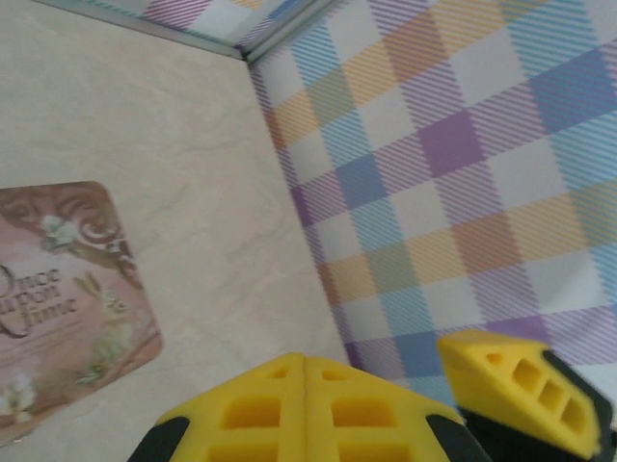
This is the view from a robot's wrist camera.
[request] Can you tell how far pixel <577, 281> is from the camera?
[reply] 56 cm
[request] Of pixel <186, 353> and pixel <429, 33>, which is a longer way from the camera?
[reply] Pixel <429, 33>
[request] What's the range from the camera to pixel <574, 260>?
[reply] 56 cm
